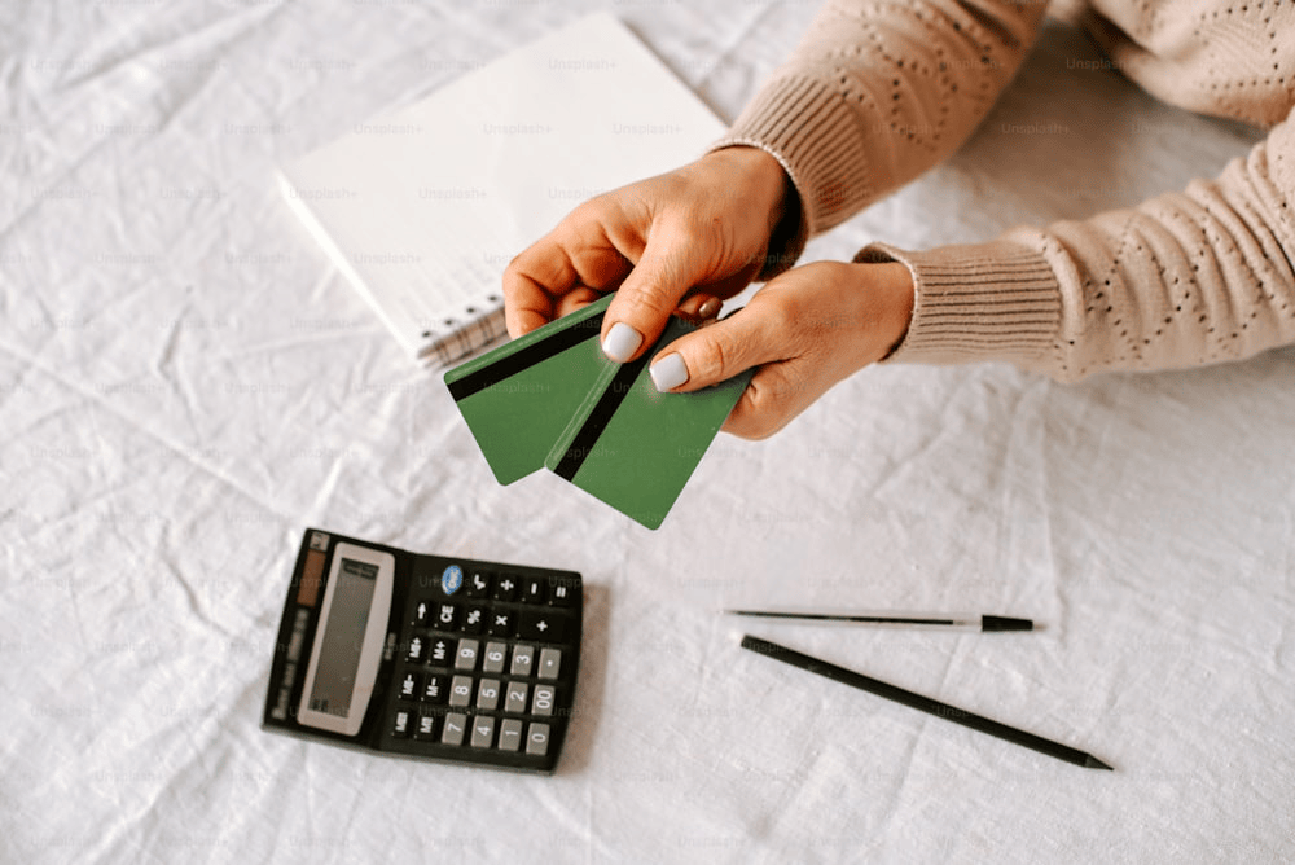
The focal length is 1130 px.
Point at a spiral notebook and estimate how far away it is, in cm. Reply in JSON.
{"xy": [490, 176], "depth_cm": 58.9}
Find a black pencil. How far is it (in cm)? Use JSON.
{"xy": [921, 702], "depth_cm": 47.3}
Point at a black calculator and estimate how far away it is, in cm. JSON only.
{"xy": [426, 655], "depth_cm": 47.0}
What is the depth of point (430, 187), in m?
0.59
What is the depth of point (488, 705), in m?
0.46
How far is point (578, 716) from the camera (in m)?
0.47
